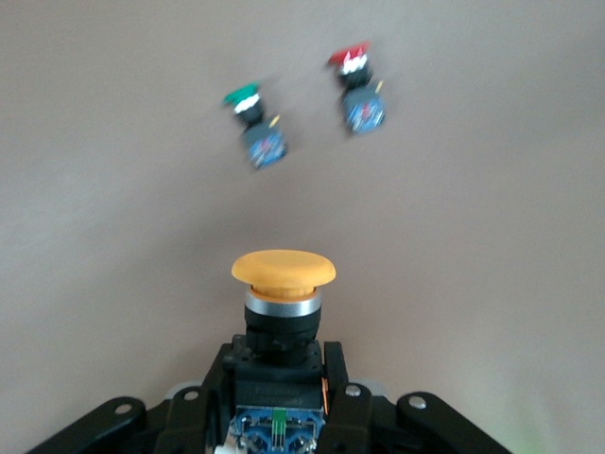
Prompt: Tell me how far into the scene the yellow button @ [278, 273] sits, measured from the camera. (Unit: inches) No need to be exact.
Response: 5 in

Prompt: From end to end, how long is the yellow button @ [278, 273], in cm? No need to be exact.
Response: 4 cm

